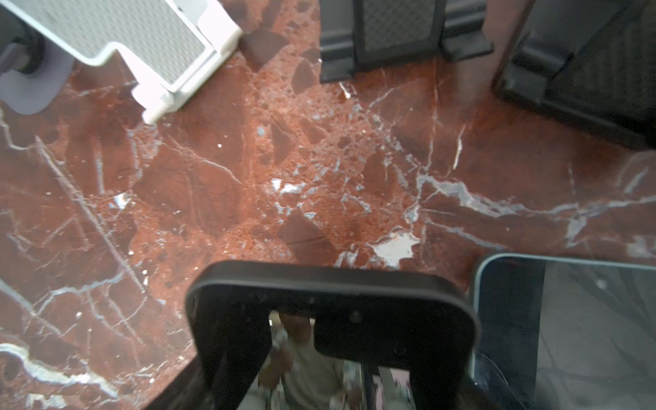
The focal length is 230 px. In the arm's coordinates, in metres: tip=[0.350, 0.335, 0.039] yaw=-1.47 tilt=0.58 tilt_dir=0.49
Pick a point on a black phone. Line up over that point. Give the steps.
Black phone: at (565, 353)
Going straight down, the gripper lands at: (329, 312)
Gap right in the picture ≈ 0.099 m
Gap up in the picture ≈ -0.006 m
Picture right, in the arm's axes = (cos(yaw), sin(yaw)) = (cos(-1.47), sin(-1.47)) = (0.101, -0.995)
Picture up, in the arm's axes = (-sin(yaw), cos(yaw)) = (0.995, 0.101)
Move = gap right · picture right + gap up · picture up = 0.099 · (0.101, -0.995) + (-0.006) · (0.995, 0.101) = (0.004, -0.099) m
Target = tip + move = (0.350, 0.335) + (0.004, -0.099) = (0.354, 0.236) m
Distance to move = √(0.004² + (-0.099)²) = 0.099 m
Lined up already (within 0.02 m)? 0.099 ≥ 0.02, so no
